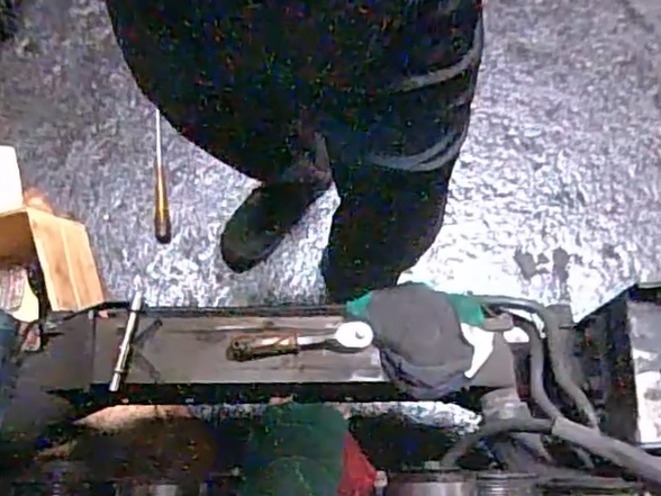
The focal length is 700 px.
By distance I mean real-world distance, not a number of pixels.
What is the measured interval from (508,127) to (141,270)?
837 millimetres

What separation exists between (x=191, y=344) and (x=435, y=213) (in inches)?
14.13

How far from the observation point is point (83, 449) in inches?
24.78

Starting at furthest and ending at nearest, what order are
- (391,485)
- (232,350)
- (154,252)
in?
1. (154,252)
2. (232,350)
3. (391,485)

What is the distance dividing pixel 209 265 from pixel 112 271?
0.198 m

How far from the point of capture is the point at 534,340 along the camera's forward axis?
38.63 inches

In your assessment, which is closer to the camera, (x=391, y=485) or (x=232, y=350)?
(x=391, y=485)

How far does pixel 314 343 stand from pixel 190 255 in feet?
1.978

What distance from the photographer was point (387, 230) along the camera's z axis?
3.007 ft

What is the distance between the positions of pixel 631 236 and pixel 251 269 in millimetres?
772

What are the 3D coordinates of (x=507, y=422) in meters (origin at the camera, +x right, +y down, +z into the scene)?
(0.233, 0.235, 0.912)

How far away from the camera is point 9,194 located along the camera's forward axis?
4.254 feet

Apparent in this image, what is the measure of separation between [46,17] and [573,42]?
1198 millimetres

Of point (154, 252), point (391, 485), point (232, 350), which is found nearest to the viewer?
point (391, 485)

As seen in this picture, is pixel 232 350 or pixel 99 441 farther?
pixel 232 350

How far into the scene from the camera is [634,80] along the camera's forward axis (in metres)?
1.602

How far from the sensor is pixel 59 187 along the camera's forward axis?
4.933 ft

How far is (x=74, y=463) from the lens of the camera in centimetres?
61.7

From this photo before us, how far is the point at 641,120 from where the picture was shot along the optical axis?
157.1 cm

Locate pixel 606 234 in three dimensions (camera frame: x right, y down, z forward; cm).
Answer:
(55.6, -1.7, 145.7)

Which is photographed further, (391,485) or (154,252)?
(154,252)

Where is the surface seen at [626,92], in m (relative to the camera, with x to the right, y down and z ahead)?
(0.633, -0.320, 1.591)

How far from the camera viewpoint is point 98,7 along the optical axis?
1.701 m
